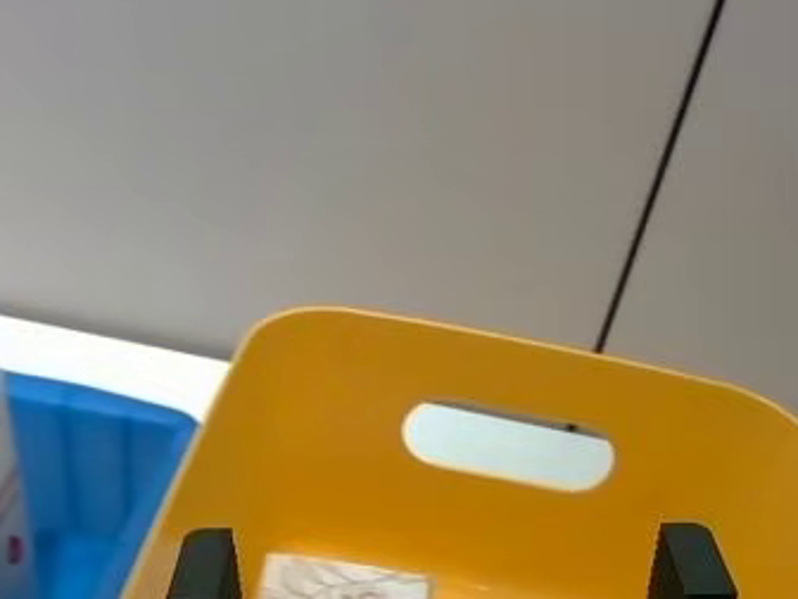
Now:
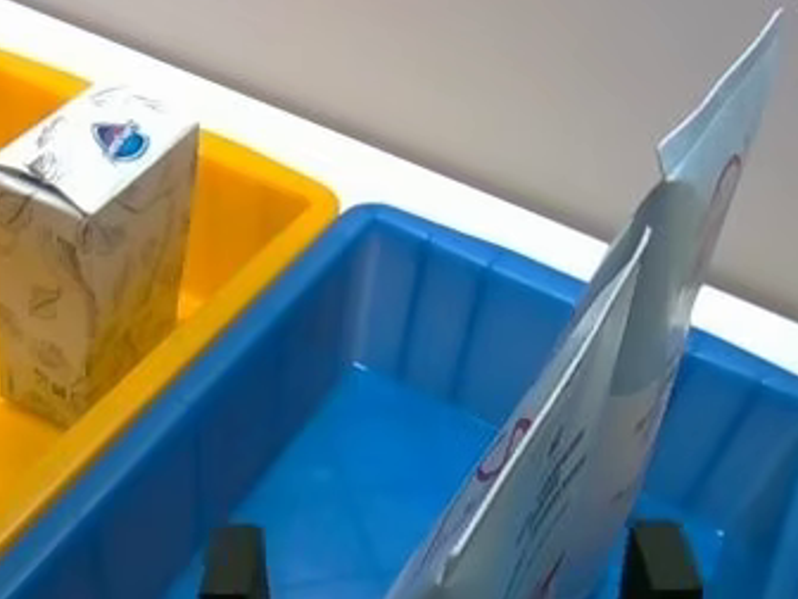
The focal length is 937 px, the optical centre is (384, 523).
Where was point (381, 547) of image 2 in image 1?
out of view
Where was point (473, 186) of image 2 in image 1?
out of view
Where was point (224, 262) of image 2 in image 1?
out of view
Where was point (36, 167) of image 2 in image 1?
out of view
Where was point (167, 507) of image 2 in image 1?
out of view
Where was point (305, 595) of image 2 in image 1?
out of view
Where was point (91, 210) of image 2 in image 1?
out of view
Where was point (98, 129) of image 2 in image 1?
out of view
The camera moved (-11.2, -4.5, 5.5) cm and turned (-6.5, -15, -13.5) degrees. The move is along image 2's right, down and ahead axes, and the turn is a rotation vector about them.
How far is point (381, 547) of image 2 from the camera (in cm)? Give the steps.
In image 1: out of view, so can't triangulate
Estimated depth ≈ 33.1 cm
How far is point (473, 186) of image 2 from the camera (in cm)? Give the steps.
In image 1: out of view, so can't triangulate
Estimated depth ≈ 45.5 cm
